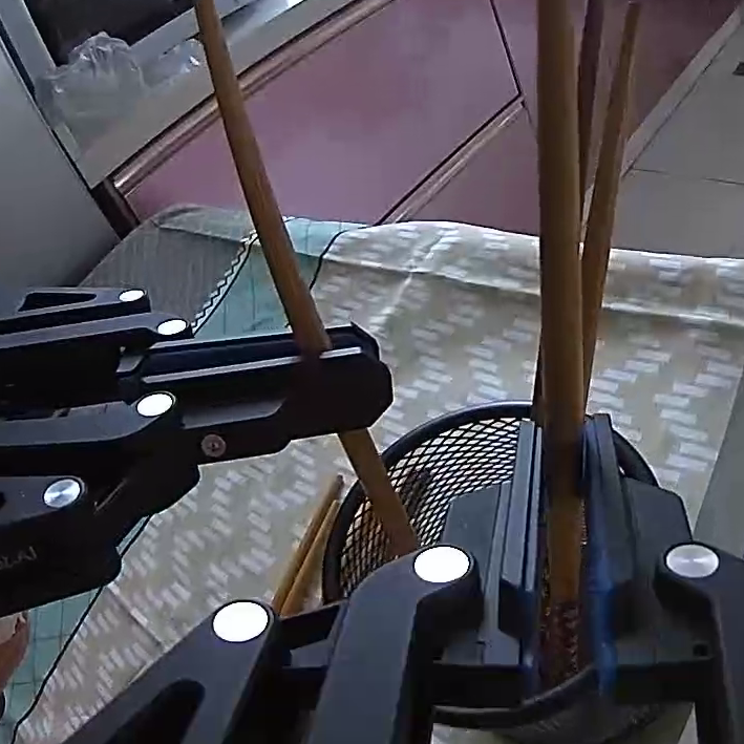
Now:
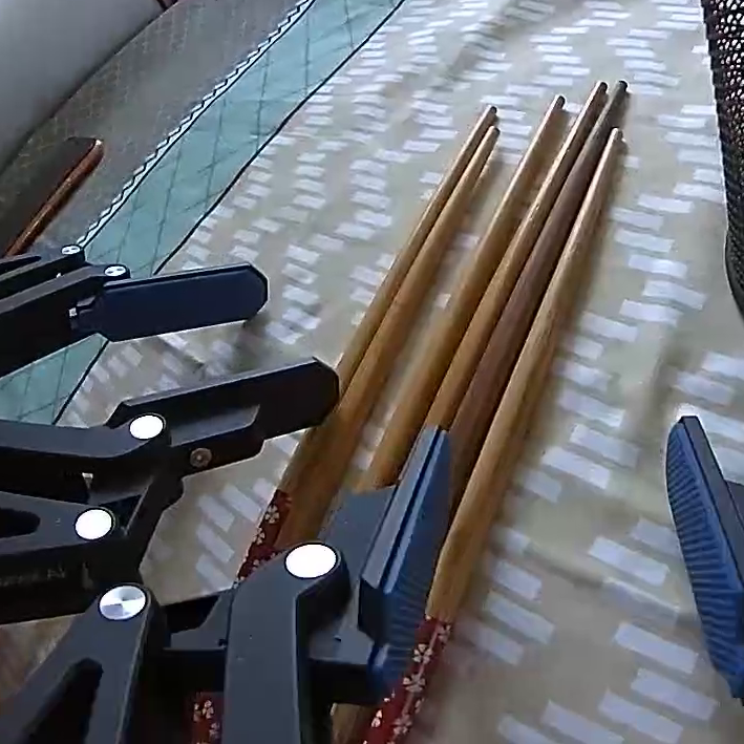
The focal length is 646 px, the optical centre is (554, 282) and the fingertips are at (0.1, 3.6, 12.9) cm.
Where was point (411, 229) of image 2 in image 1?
[284, 572]
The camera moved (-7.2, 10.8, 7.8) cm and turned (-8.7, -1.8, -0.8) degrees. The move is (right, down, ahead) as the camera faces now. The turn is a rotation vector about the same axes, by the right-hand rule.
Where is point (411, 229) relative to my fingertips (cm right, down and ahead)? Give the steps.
Same point in image 1: (284, 572)
Lens distortion: too large to triangulate
Estimated depth ≈ 19.7 cm
Right of the camera ≈ -4.5 cm
Down from the camera ≈ -1.7 cm
Offset = (right, down, depth) - fingertips = (-4.5, -1.7, 19.7) - (0.1, 3.6, 12.9) = (-4.6, -5.3, 6.8) cm
Between the fingers? no
